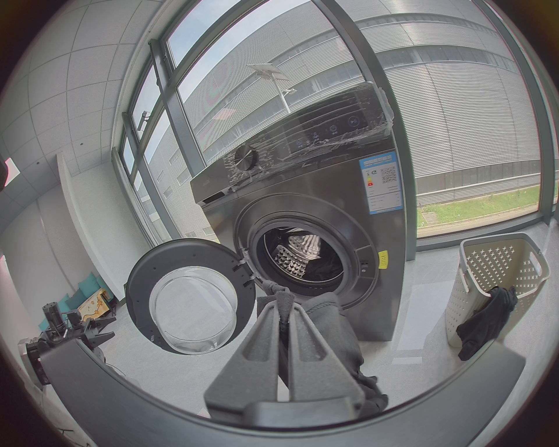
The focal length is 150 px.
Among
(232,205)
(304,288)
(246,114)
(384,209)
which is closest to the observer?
(384,209)

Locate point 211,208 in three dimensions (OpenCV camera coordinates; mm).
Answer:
(-233, -53, 490)

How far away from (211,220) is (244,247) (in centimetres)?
15.8

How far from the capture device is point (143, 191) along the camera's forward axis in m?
2.37

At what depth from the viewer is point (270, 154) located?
305mm

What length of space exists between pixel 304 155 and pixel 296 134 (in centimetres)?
4.6

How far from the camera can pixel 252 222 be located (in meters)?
0.44

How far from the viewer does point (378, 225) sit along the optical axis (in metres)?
0.28

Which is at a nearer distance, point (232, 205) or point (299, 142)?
point (299, 142)

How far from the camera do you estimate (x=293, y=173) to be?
0.31 meters

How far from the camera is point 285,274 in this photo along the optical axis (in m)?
0.59

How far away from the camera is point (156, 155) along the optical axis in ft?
5.42

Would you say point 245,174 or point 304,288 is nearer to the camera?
point 245,174

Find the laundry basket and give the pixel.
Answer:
[500,262]

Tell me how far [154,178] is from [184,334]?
255.3 centimetres

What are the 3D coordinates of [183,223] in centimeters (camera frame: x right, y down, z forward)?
(-147.8, 0.2, 210.7)

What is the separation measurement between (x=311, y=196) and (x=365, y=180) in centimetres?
11.3

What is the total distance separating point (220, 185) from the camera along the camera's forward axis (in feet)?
1.33
